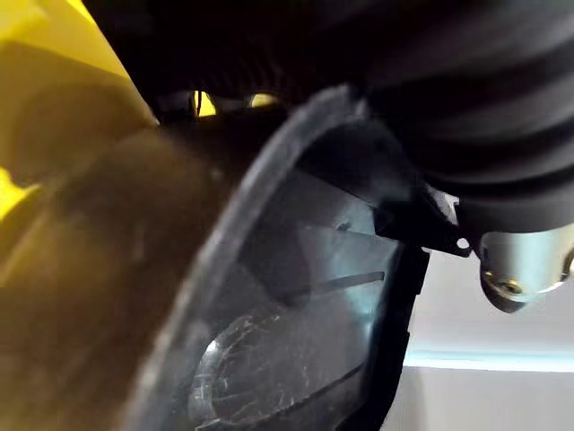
Input: What's the extra depth of the spot at pixel 294,390 beyond the spot at pixel 161,416? No need to be exact. Say it as you would aloud.
Output: six centimetres
Input: What's the z-distance of the spot at pixel 329,312 from the camera? No need to be exact. Say it as you would aloud.
Output: fifteen centimetres
Input: how far away is the spot at pixel 127,188 from the camera in this shot
No need to be exact. Say it as you would aloud.
Output: six centimetres
Input: How far is the spot at pixel 127,188 to the spot at pixel 367,120? No need to be exact. Say it as you would aloud.
Output: six centimetres
Input: depth from camera for the spot at pixel 212,253
No need to be exact. Say it as you would aloud.
Output: six centimetres
Input: Kindly provide the distance between the spot at pixel 294,390 and the spot at pixel 161,416. No need to be exact. Say it as you would aloud.
Output: eight centimetres
Input: Estimate the true distance between the spot at pixel 475,206 and the spot at pixel 212,253. No need to be exact. Say it as you would aloud.
Output: seven centimetres
